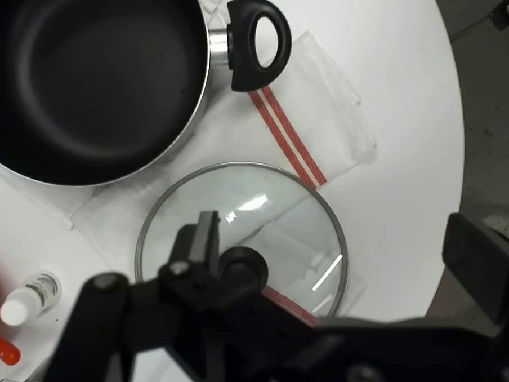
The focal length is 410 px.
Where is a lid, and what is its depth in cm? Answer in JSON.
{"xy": [277, 217], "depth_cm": 49.6}
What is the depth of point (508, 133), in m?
1.376
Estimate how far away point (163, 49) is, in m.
0.468
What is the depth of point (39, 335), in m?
0.514
